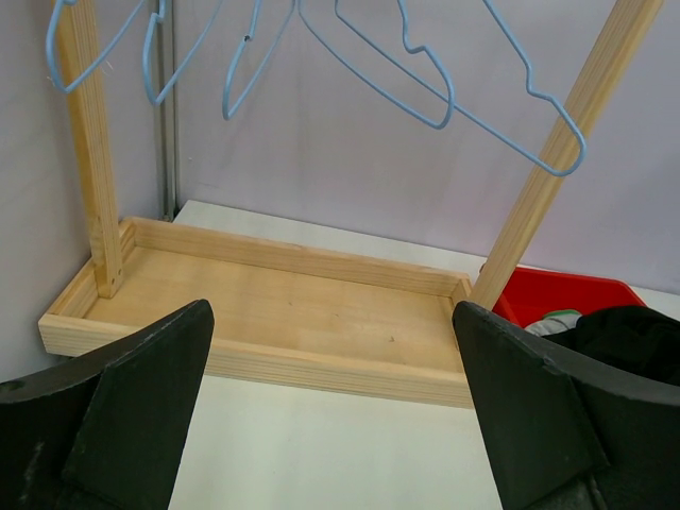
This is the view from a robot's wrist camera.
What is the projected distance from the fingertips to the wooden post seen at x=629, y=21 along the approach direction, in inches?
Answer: ~13.3 inches
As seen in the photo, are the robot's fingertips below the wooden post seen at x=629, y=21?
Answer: yes
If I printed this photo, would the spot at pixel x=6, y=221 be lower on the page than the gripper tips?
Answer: no
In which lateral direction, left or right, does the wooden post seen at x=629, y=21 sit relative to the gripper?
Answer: right
